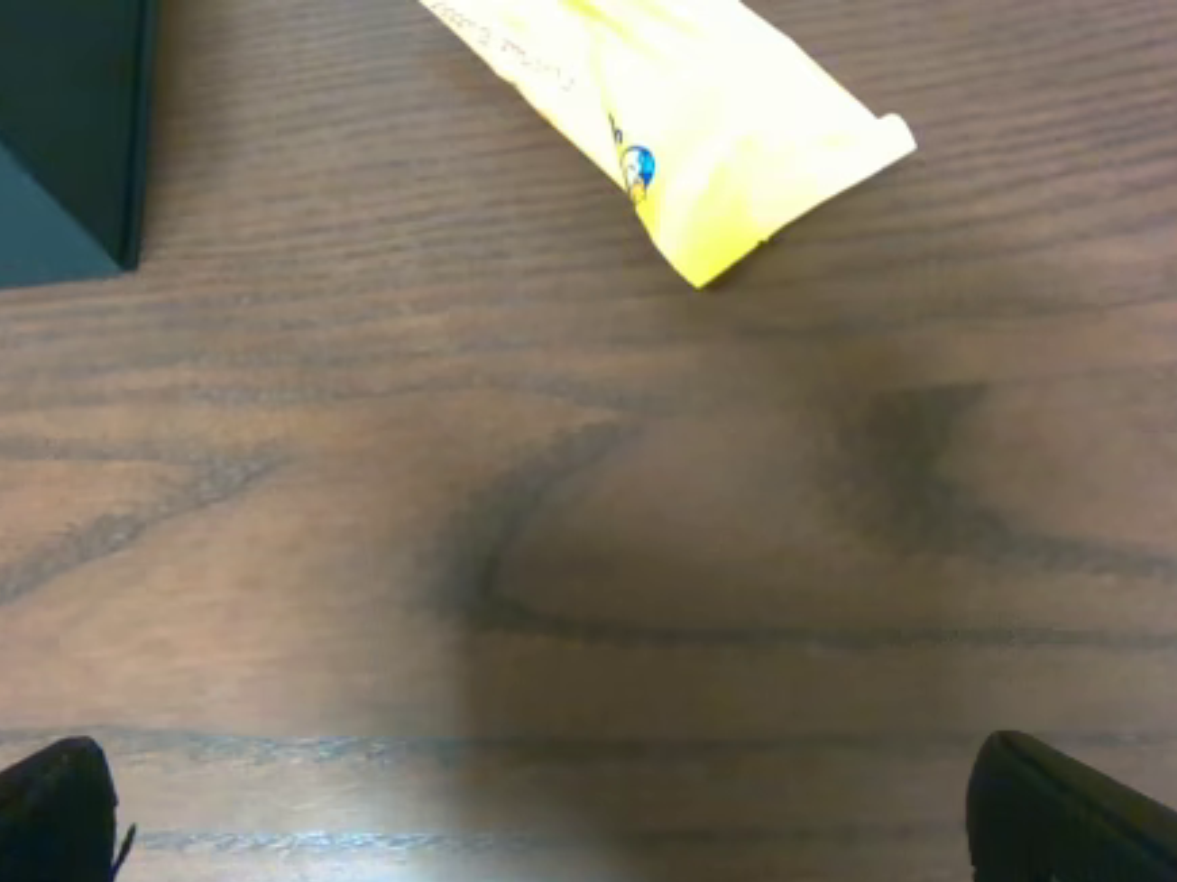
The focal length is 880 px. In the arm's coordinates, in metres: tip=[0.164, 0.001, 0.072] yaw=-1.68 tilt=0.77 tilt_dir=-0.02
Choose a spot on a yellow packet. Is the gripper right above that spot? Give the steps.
Yellow packet: pixel (712, 120)
Where the gripper would land: (564, 799)
Error right in the picture ~ 0.034 m
Error up in the picture ~ 0.138 m
Picture right, in the arm's axes = (cos(yaw), sin(yaw)) = (cos(-1.68), sin(-1.68)) = (-0.109, -0.994)
Picture up, in the arm's axes = (-sin(yaw), cos(yaw)) = (0.994, -0.109)
Move = error right * picture right + error up * picture up = 0.034 * (-0.109, -0.994) + 0.138 * (0.994, -0.109) = (0.133, -0.049) m
Goal = tip + move = (0.164, 0.001) + (0.133, -0.049) = (0.297, -0.048) m
Distance to move = sqrt(0.133**2 + (-0.049)**2) = 0.142 m
Lined up (within 0.02 m)? 0.142 >= 0.02, so no
